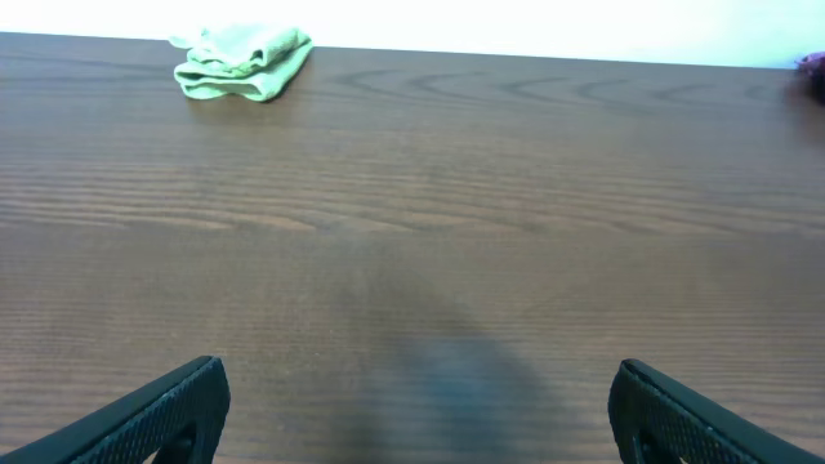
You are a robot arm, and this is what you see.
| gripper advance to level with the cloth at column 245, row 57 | 15 inches. |
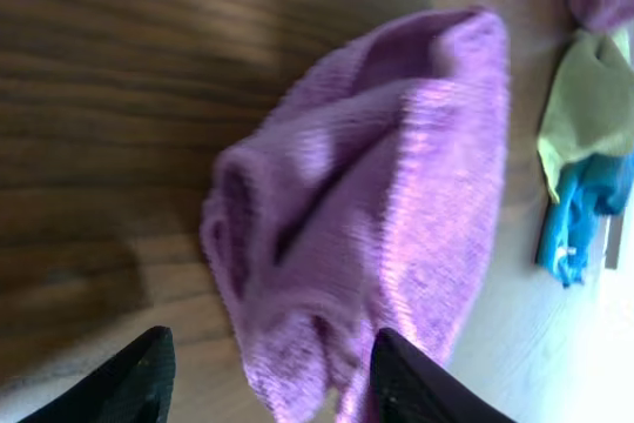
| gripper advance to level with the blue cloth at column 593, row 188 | 11 inches. |
